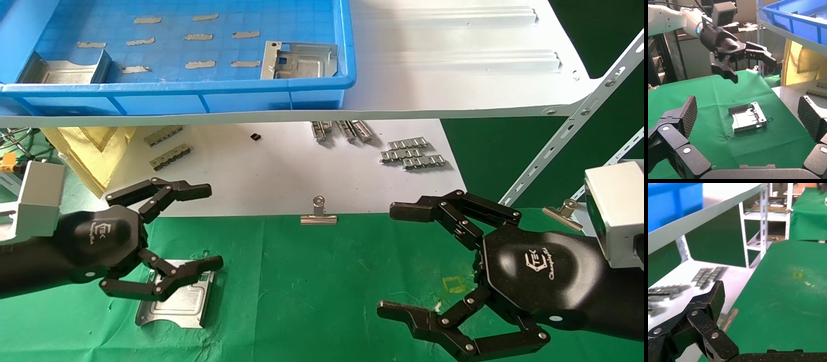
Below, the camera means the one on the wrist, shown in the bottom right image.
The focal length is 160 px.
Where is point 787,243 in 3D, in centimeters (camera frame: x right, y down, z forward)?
(23.3, -13.6, 72.8)

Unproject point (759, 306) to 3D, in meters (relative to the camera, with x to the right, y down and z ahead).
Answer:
(0.061, 0.093, 0.435)

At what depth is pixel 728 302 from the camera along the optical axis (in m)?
0.62

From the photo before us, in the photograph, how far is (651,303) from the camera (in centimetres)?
68.1

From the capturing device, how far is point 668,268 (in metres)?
2.38

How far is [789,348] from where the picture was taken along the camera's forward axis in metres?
0.33

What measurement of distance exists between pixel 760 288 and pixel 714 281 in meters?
0.31

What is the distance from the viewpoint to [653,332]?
0.327 ft

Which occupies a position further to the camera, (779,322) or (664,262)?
(664,262)

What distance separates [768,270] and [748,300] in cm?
16.0

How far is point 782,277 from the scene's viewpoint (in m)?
0.53

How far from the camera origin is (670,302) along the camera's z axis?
0.67m

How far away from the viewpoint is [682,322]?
0.364 ft

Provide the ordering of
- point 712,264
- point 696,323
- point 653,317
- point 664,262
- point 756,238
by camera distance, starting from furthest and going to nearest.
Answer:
1. point 664,262
2. point 756,238
3. point 712,264
4. point 653,317
5. point 696,323

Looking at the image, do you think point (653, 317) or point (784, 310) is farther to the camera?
point (653, 317)

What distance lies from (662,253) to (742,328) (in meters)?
2.65

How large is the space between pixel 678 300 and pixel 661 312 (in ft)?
0.24

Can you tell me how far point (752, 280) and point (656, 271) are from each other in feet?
6.97

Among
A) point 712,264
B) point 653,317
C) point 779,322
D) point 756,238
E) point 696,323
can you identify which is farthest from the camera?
point 756,238

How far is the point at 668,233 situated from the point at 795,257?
472mm

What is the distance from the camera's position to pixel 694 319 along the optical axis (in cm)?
10.6

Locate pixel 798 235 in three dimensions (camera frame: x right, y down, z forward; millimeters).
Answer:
(456, -279, 1163)

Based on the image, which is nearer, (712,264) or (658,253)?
(712,264)
